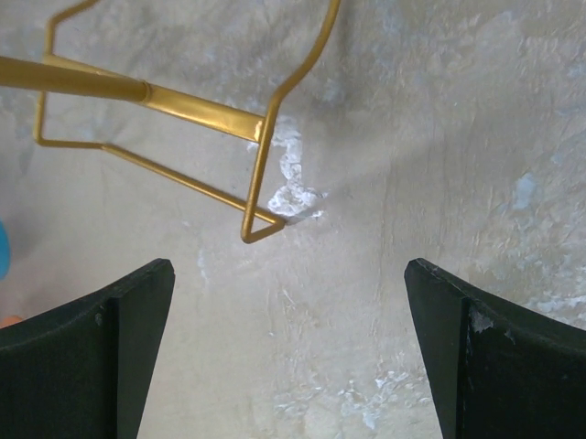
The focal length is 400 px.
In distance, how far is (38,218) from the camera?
329 millimetres

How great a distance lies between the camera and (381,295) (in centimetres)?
21.1

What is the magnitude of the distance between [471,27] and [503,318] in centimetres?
14.0

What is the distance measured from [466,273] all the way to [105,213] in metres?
0.25

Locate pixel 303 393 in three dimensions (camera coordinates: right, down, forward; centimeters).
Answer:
(0.6, 10.8, 24.3)

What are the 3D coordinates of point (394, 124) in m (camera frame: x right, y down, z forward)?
(0.049, -0.046, 0.194)

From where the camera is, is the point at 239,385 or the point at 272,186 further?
the point at 239,385

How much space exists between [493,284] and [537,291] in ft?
0.06

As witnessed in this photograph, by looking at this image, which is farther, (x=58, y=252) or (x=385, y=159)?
(x=58, y=252)

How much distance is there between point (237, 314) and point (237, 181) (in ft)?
0.28

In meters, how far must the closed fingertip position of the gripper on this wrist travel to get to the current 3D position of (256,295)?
0.10

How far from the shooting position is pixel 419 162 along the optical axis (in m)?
0.19

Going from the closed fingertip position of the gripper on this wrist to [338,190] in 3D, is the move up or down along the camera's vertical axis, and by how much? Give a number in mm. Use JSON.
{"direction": "up", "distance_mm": 33}

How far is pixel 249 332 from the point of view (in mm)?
253

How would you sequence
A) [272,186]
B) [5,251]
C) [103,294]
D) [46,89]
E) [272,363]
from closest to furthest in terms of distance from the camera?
1. [103,294]
2. [46,89]
3. [272,186]
4. [272,363]
5. [5,251]

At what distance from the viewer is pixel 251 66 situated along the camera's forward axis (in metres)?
0.22

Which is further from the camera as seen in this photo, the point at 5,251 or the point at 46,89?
the point at 5,251

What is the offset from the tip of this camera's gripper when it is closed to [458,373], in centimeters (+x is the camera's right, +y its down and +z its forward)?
(4.5, 2.3, -4.5)

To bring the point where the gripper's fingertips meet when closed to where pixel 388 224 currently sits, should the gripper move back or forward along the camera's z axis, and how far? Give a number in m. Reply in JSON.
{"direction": "forward", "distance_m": 0.054}

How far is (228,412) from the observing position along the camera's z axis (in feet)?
0.90

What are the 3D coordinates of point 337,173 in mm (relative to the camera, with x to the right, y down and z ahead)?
(23, -24, 211)

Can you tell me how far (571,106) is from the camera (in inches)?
6.38

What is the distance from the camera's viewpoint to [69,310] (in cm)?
9.4

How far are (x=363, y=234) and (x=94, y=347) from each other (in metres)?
0.15

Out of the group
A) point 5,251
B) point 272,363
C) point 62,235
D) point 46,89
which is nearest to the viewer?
point 46,89

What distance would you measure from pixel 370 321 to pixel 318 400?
2.56 inches

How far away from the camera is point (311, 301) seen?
0.755ft
